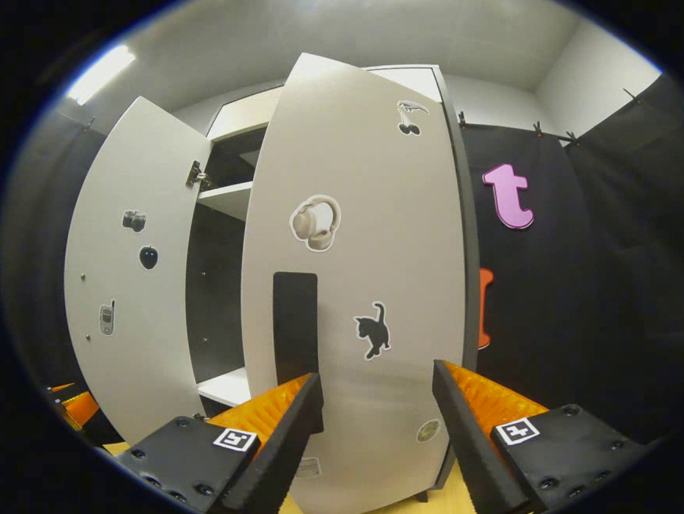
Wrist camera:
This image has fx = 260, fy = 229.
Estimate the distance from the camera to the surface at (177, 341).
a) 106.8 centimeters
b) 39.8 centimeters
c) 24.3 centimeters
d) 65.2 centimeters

b

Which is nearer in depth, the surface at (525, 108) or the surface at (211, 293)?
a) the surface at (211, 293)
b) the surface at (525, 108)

a

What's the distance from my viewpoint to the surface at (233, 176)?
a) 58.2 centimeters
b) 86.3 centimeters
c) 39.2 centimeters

a

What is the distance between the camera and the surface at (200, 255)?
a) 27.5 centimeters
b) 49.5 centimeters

b

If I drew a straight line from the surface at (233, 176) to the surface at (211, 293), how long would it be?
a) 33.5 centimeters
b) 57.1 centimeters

a

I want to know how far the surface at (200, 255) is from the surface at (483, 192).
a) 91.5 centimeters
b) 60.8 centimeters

a

